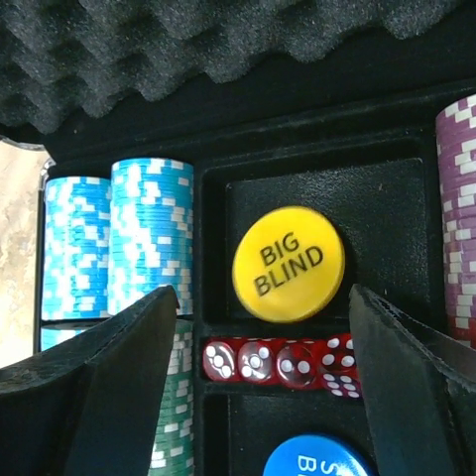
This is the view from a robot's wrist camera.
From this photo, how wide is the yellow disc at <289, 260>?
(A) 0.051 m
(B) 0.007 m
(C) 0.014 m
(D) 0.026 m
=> A
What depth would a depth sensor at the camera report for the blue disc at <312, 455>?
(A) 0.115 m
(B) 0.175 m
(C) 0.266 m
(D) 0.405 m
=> B
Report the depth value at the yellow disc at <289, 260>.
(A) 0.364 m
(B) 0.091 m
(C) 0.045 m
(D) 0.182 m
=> D
